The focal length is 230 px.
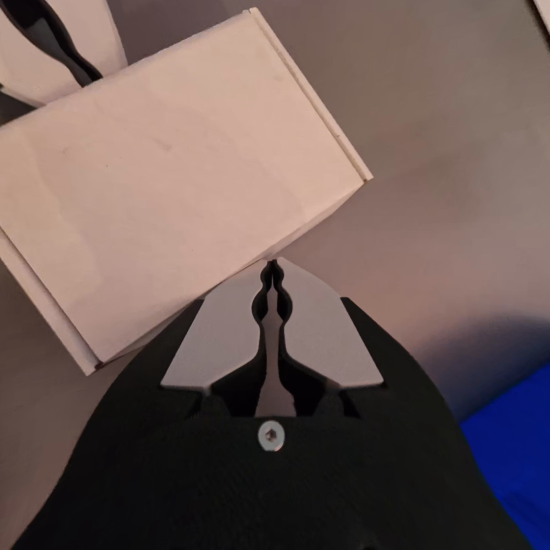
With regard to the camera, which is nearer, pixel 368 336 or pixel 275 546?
pixel 275 546

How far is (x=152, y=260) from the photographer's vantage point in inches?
3.88

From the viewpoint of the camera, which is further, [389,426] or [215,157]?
[215,157]

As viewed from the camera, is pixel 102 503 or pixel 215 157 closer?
pixel 102 503

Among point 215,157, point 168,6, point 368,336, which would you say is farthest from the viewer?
point 168,6

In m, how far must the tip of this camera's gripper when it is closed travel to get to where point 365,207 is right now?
0.09

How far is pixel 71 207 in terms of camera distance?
95 mm

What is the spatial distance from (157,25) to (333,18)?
131 mm

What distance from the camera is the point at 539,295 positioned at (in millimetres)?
191

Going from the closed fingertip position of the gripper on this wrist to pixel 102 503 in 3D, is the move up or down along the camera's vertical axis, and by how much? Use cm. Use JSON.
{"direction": "down", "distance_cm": 4.7}

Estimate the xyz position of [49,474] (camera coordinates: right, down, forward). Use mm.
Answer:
(-130, 115, 133)

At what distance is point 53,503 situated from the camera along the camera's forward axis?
1.74 inches

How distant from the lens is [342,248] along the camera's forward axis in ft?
0.56

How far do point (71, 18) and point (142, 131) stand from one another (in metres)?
0.05

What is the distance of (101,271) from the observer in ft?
0.31

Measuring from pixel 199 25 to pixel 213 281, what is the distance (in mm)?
193

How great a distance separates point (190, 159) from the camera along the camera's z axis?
104 millimetres

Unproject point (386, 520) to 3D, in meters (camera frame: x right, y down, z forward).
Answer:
(0.019, 0.042, 0.039)

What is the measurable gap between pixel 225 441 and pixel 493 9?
369 mm

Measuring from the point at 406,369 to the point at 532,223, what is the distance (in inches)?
9.00

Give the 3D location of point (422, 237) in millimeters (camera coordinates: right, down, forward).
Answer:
(114, -29, 179)

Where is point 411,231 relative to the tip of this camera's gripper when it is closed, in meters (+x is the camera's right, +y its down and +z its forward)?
(0.106, -0.027, 0.033)

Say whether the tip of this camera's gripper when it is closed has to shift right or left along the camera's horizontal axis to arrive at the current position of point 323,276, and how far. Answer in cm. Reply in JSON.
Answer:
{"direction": "right", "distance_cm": 3.6}

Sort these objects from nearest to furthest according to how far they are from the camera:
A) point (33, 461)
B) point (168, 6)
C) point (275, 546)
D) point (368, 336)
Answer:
point (275, 546) → point (368, 336) → point (33, 461) → point (168, 6)

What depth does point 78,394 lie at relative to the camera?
0.454 ft

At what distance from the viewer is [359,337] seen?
0.08m

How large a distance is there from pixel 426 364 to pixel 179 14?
0.31 m
